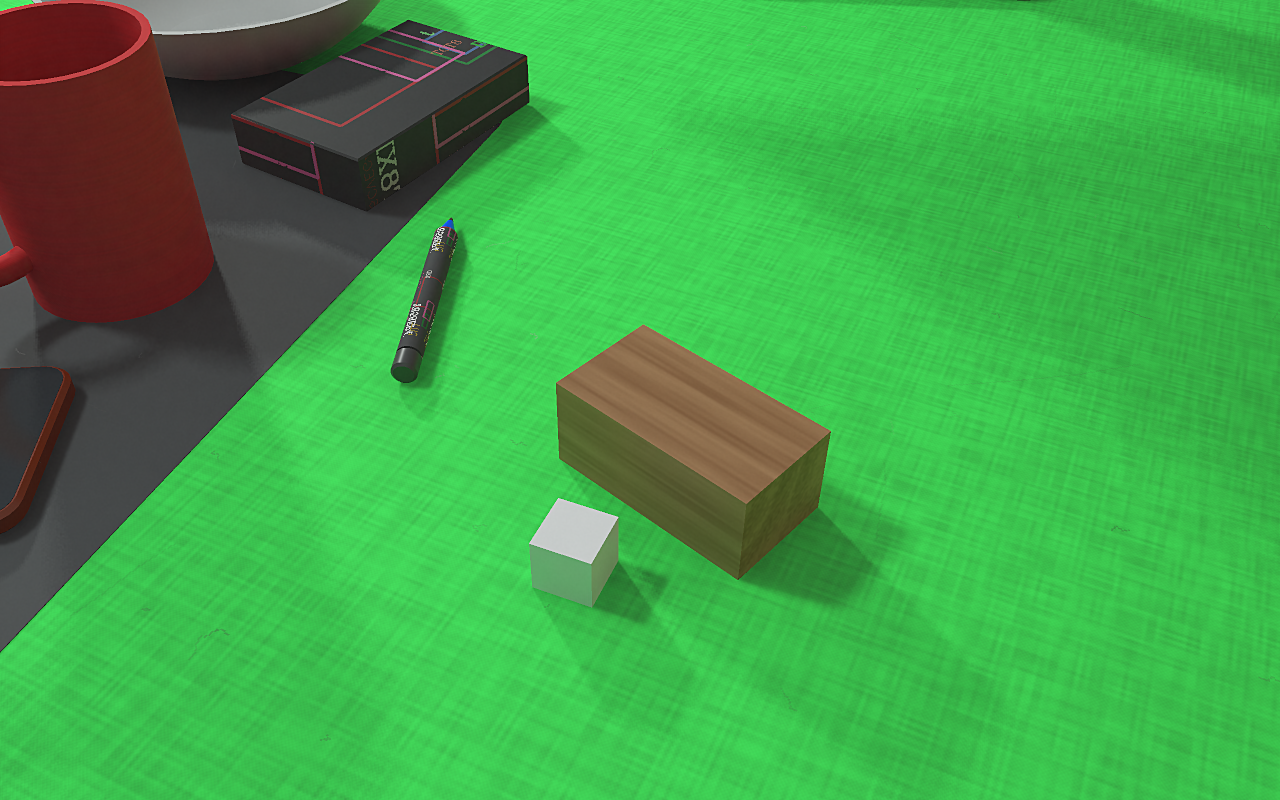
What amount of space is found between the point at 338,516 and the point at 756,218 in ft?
0.735

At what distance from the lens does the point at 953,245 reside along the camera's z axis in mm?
476

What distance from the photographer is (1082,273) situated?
462mm

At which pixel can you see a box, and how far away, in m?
(382, 112), 0.500 m

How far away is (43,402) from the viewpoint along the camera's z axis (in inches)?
15.08

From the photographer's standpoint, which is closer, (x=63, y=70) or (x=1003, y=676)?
(x=1003, y=676)

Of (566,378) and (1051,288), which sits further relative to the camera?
(1051,288)

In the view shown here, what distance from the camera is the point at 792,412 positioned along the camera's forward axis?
34.9 cm

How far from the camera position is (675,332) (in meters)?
0.430

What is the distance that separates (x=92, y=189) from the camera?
395mm

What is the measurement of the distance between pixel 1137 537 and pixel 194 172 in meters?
0.408

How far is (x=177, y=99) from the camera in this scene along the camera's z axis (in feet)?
1.836

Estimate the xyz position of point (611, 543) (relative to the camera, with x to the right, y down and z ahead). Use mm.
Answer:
(-8, 42, 335)

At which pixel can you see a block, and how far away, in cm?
(691, 448), 33.6 cm

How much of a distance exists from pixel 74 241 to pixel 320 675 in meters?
0.194

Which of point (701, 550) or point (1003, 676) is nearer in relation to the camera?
point (1003, 676)

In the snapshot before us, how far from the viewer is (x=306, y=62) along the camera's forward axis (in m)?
0.592

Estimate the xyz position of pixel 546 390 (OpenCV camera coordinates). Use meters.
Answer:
(-0.033, -0.003, 0.404)

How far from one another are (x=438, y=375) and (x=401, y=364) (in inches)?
0.60
